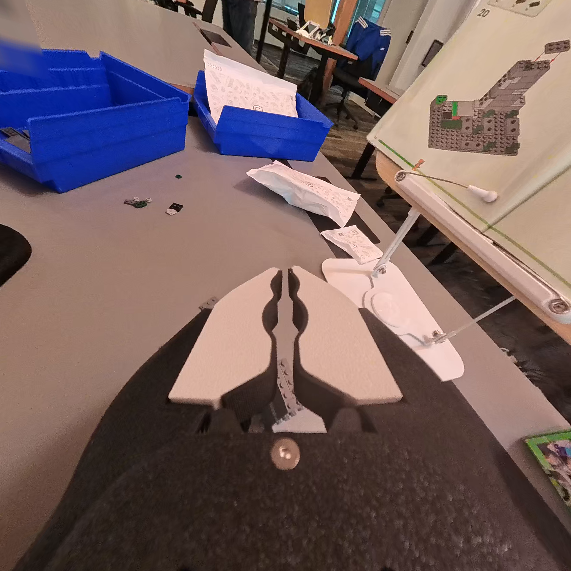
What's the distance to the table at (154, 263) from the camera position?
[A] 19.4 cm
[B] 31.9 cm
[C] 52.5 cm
B
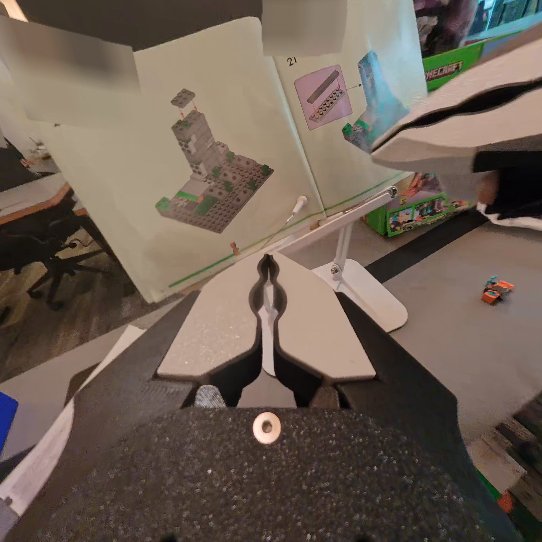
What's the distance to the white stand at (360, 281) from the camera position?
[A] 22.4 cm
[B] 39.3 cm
B
